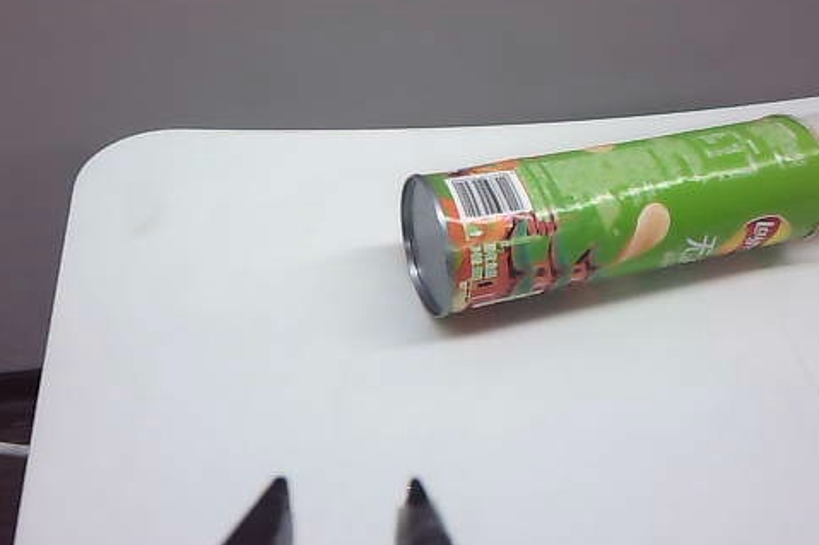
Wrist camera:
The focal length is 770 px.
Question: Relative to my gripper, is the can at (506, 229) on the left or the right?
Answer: right

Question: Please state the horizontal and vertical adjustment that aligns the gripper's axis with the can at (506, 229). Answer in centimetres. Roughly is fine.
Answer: It's 4 centimetres right and 9 centimetres down in the gripper's frame.

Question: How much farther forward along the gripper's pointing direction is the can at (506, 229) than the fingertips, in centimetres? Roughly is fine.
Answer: Something like 22 centimetres.

